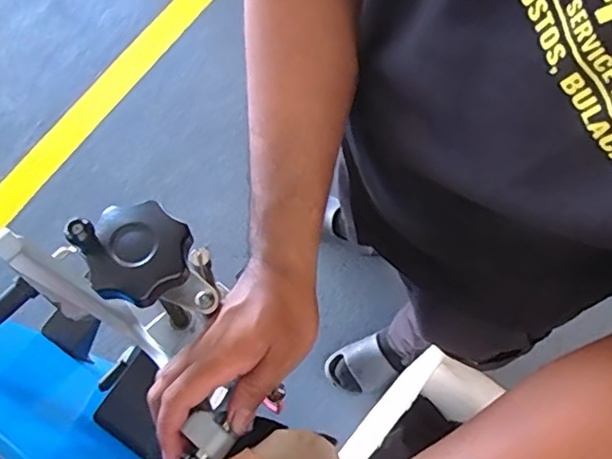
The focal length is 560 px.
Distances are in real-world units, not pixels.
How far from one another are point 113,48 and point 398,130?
1.564m

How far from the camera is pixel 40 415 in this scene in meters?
0.881

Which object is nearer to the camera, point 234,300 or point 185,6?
point 234,300

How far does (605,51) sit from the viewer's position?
7.63 inches

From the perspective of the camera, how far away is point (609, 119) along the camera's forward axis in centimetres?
20.5

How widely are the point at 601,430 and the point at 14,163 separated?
5.351 feet

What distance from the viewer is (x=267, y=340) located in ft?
1.238

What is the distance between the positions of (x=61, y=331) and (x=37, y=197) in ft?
2.486

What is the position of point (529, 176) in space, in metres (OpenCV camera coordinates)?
(0.101, -0.024, 0.253)

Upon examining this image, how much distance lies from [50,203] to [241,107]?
592mm

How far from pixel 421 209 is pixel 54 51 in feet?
5.526

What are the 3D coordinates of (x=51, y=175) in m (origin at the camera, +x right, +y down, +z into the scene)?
(-0.708, -0.151, 1.561)

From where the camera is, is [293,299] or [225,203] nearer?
[293,299]

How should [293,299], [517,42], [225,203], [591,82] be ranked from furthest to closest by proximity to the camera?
[225,203]
[293,299]
[517,42]
[591,82]

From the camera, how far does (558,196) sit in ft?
0.788

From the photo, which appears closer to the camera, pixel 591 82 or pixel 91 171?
pixel 591 82

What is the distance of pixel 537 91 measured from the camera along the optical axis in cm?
22.6

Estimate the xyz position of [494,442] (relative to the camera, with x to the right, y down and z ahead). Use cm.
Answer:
(11.1, 12.6, 33.1)

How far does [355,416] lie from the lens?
50.25 inches

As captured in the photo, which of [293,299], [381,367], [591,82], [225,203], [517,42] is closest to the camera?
[591,82]

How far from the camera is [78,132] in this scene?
5.282ft

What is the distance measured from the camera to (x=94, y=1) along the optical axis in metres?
1.794

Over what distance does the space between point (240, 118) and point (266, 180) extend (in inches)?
49.34
